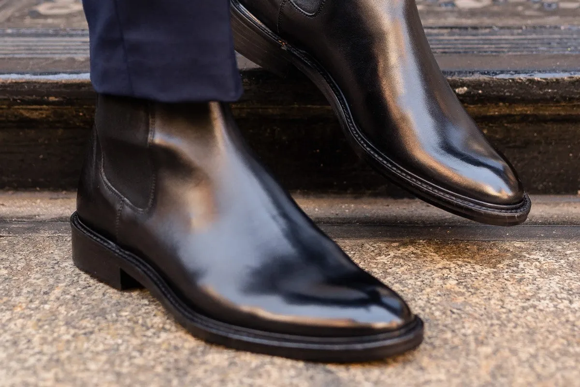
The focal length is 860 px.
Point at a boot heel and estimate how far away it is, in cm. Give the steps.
Position in the image: (98, 260)
Edge pixels: (70, 225), (132, 288)
Apparent size = sqrt((132 - 70)^2 + (288 - 225)^2) = 88 px
True size ≈ 7.3 cm
Distance from the camera = focal length * true size / apparent size = 860 * 7.3 / 88 = 71.3 cm
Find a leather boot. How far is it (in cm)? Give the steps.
Position in the image: (222, 241)
Edge pixels: (92, 148), (393, 354)
Apparent size = sqrt((393 - 92)^2 + (354 - 148)^2) = 365 px
True size ≈ 27.2 cm
Distance from the camera = focal length * true size / apparent size = 860 * 27.2 / 365 = 64.1 cm
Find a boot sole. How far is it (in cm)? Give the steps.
Position in the image: (218, 331)
Edge pixels: (73, 259), (415, 346)
Apparent size = sqrt((415 - 73)^2 + (346 - 259)^2) = 353 px
True size ≈ 25.2 cm
Distance from the camera = focal length * true size / apparent size = 860 * 25.2 / 353 = 61.4 cm
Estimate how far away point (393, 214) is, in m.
0.886
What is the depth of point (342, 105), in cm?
80.7
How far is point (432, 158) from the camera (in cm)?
73.6
